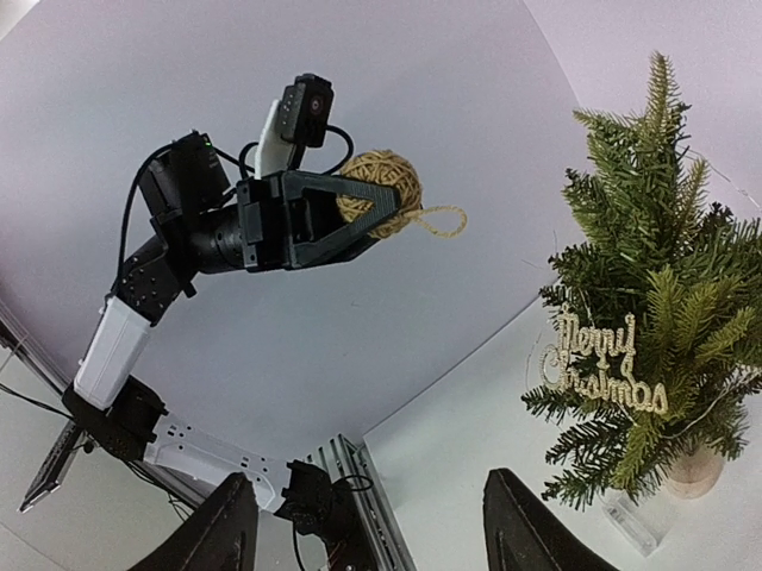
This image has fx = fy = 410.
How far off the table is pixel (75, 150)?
About 0.706 m

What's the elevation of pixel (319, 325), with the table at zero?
About 0.236 m

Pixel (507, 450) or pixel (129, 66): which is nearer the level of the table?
Pixel (507, 450)

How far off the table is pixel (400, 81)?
About 0.473 m

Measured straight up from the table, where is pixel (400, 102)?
About 0.446 m

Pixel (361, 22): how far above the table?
About 0.587 m

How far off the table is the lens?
About 0.492 m

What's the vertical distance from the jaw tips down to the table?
About 0.418 m

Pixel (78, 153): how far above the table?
About 0.698 m

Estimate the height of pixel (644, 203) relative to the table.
About 0.359 m

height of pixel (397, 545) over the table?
About 0.000 m

